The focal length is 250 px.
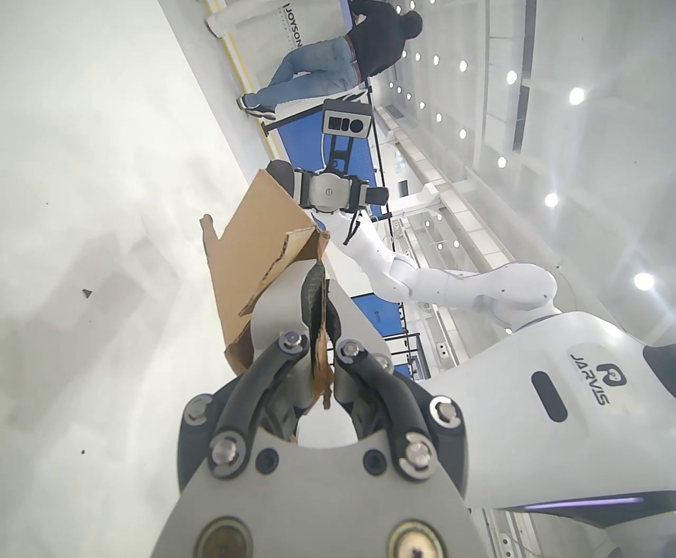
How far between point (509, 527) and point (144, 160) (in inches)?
221.31

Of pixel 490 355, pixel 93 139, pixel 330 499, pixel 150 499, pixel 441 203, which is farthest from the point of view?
pixel 441 203

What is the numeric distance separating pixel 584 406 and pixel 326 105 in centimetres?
50.4

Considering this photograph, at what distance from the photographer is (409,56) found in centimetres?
516.5

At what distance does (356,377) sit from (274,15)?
3.126 meters

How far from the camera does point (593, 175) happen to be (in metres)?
2.670

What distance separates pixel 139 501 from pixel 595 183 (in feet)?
14.299

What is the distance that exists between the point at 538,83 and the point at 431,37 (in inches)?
102.66

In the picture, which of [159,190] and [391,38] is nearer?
[159,190]

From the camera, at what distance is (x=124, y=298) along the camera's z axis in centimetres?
24.4

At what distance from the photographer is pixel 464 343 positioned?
15.142 ft

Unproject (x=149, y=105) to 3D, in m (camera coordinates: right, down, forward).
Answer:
(-0.235, -0.241, 0.324)

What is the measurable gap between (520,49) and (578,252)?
2.753 meters

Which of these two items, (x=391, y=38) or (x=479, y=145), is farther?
(x=479, y=145)

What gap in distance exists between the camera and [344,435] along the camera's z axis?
46.7 cm

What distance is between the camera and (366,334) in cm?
9.6

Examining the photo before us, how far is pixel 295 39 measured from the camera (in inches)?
86.07

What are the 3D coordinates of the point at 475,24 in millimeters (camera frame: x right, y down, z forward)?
(2263, -3842, 3389)

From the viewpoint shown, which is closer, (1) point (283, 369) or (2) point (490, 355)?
(1) point (283, 369)

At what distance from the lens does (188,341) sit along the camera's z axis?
0.316 meters

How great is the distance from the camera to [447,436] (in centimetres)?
6.4

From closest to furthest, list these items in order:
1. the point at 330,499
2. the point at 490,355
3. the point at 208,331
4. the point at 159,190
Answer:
1. the point at 330,499
2. the point at 159,190
3. the point at 208,331
4. the point at 490,355

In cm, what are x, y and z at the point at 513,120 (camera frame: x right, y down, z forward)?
(280.0, -240.1, 350.4)
